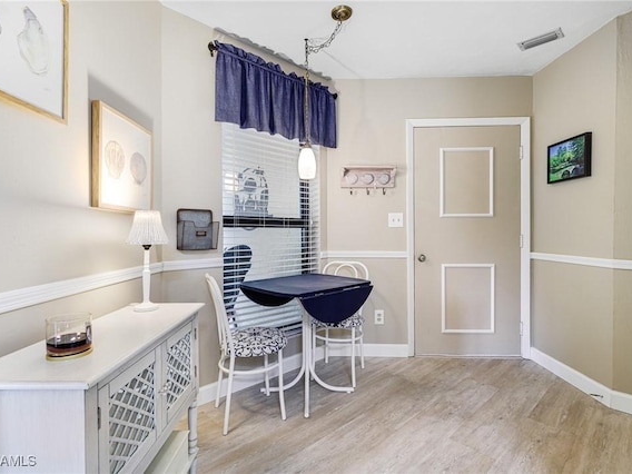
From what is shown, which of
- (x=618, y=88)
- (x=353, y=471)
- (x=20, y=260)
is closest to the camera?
(x=20, y=260)

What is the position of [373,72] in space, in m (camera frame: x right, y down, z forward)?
(0.48, -1.39, 2.79)

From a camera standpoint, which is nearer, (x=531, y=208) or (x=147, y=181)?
(x=147, y=181)

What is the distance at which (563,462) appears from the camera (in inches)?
63.1

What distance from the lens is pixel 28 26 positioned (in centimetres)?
106

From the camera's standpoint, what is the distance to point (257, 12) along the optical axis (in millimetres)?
2014

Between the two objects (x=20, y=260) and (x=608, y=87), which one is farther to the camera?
(x=608, y=87)

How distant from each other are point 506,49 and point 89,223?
9.49 ft

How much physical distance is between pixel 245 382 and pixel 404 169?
213cm

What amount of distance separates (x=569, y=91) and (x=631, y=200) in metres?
0.95

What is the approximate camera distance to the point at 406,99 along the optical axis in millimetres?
2881

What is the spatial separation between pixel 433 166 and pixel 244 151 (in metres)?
1.61

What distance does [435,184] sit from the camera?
2875 mm

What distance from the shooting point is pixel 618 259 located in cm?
206

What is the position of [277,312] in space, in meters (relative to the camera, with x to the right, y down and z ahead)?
(-0.30, 0.59, 2.61)

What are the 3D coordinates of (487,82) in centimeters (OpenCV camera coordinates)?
(147, -132, 284)

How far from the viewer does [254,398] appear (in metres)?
2.21

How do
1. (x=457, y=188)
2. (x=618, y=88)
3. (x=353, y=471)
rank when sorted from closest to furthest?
(x=353, y=471) → (x=618, y=88) → (x=457, y=188)

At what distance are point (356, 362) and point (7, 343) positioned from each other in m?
2.35

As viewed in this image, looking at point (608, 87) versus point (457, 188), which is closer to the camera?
point (608, 87)

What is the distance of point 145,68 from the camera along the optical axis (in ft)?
6.03

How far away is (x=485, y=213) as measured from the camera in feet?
9.33

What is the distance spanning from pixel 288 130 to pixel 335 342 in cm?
171
